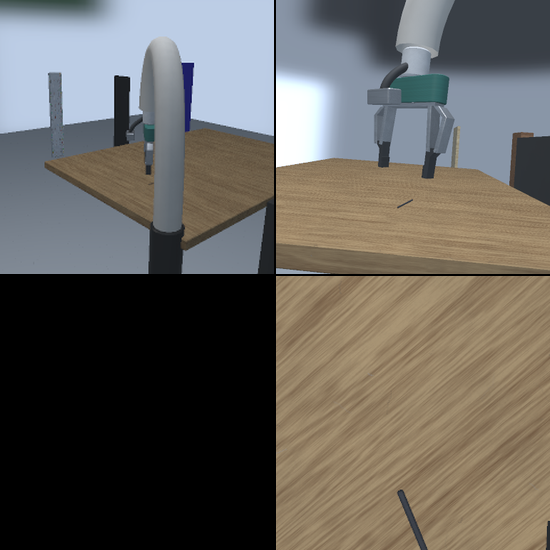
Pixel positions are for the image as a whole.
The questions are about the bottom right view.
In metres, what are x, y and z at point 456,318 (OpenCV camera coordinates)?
(0.019, -0.041, 0.168)

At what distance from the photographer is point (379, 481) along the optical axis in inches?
6.93

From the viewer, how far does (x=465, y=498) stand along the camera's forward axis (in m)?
0.183

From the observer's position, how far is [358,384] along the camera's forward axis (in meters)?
0.167

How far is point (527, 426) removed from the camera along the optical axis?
0.596ft

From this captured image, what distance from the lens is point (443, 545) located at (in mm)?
186

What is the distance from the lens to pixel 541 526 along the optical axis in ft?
0.626

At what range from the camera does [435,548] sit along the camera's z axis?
0.185 meters

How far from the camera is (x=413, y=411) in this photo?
0.173m

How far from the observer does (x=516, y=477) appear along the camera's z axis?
185mm
